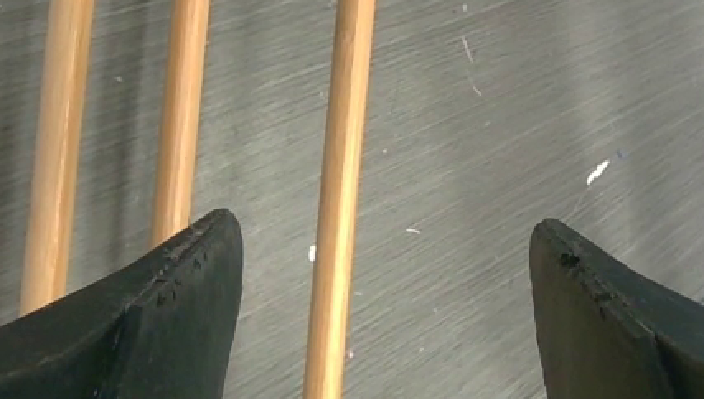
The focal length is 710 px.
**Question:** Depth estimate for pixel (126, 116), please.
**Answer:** 12.6 inches.

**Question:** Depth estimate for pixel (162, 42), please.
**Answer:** 12.7 inches.

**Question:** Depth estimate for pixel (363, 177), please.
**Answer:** 15.4 inches.

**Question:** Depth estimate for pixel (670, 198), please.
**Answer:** 21.8 inches.

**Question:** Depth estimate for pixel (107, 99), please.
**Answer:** 12.3 inches.

